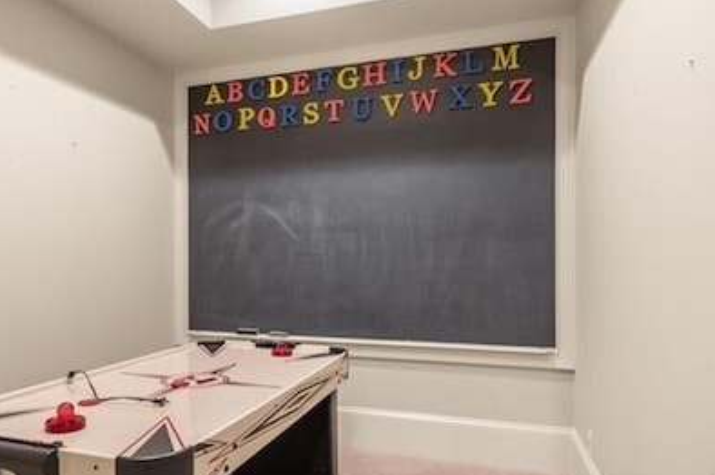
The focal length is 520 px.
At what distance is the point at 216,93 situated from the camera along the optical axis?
3.47 m

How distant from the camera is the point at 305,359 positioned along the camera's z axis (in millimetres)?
2155

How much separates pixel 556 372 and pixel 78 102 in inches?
117

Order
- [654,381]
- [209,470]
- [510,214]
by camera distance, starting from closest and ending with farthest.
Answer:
[209,470] < [654,381] < [510,214]

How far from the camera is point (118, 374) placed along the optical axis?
1.80m

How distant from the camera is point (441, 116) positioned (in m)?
3.13

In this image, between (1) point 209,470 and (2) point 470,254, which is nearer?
(1) point 209,470

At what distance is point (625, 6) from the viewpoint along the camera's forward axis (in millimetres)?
2004

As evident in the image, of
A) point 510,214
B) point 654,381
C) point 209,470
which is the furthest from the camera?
point 510,214

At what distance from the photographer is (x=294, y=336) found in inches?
129

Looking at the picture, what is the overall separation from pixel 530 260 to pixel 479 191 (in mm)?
468

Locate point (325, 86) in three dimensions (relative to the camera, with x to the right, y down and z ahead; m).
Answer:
(-0.22, -0.94, 3.28)

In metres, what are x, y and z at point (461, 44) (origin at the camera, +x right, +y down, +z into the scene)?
(0.57, -1.09, 3.12)

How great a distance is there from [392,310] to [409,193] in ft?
2.31

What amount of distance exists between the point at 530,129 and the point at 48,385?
2.65 meters

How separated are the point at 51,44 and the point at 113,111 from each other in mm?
508

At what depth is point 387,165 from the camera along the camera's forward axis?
3.17m

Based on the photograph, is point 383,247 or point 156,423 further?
point 383,247

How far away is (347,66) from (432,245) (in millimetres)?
1225

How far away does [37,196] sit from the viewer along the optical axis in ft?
7.68

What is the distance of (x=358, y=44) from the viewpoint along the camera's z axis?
3.23 metres

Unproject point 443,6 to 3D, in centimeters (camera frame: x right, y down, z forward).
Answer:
(42, -117, 280)

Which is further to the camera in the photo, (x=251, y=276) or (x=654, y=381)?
(x=251, y=276)
